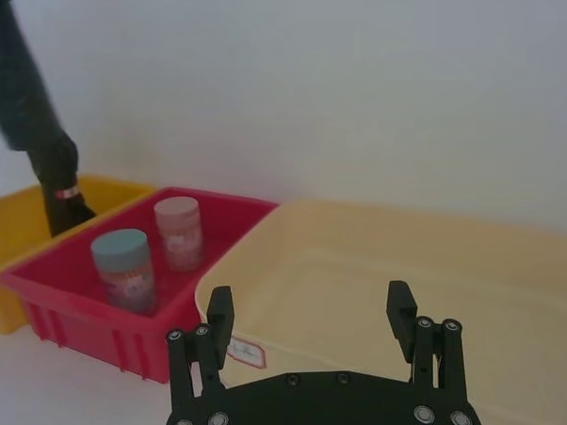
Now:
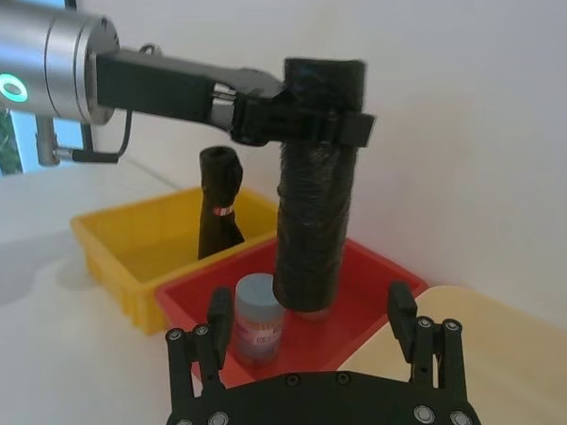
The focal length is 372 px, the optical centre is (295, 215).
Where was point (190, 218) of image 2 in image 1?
[36, 218]
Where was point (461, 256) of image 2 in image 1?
[300, 173]
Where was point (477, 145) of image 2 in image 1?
[281, 71]
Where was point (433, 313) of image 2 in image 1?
[291, 228]
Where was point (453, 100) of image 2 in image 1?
[252, 36]
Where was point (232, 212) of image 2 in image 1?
[78, 193]
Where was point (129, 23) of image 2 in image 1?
out of view
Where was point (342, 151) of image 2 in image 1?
moved
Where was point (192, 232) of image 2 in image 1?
[43, 232]
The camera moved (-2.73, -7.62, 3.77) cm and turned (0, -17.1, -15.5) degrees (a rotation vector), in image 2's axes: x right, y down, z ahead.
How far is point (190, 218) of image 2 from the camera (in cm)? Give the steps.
Same point in image 1: (36, 218)
Lens distortion: small
Corrected for the turn = (36, 218) rotated by (0, 17.1, 15.5) degrees = (182, 171)
Shift in y = 171 - 218 = -47 px
Pixels from centre = 171 - 215 = -44 px
Depth = (focal length * move down - pixels from centre * move ahead) / shift = (372 * (-7.62) - (-44) * 3.77) / (-47) = (-2834.64 - (-165.88)) / (-47) = -2668.76 / (-47) = 56.8 cm
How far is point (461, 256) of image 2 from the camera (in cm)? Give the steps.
Same point in image 1: (300, 173)
Lens distortion: small
Corrected for the turn = (300, 173) rotated by (0, 17.1, 15.5) degrees = (426, 189)
Shift in y = 189 - 256 = -67 px
Pixels from centre = 189 - 215 = -26 px
Depth = (focal length * move down - pixels from centre * move ahead) / shift = (372 * (-7.62) - (-26) * 3.77) / (-67) = (-2834.64 - (-98.02)) / (-67) = -2736.62 / (-67) = 40.8 cm
